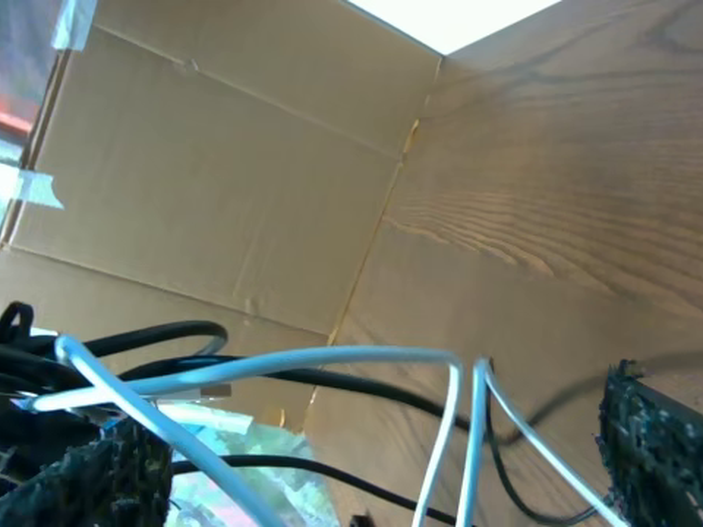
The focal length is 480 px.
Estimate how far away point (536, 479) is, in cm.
40.8
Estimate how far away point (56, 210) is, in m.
0.779
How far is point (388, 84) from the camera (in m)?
0.902
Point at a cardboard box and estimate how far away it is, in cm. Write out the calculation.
Position in the image: (232, 104)
Edge pixels: (42, 119), (376, 222)
Apparent size = √((376 − 42)² + (222 − 119)²) = 350 px
Actual size ≈ 59.0 cm
Distance from the camera = focal length × actual size / apparent size = 480 × 59.0 / 350 = 80.9 cm
